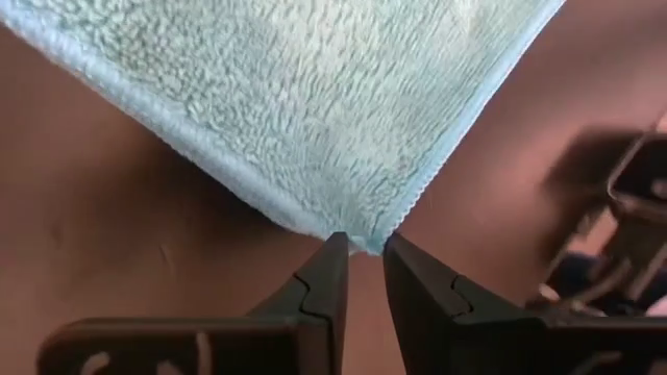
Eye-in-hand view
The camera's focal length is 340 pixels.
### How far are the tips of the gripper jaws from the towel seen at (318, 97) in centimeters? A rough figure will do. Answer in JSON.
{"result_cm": 5}

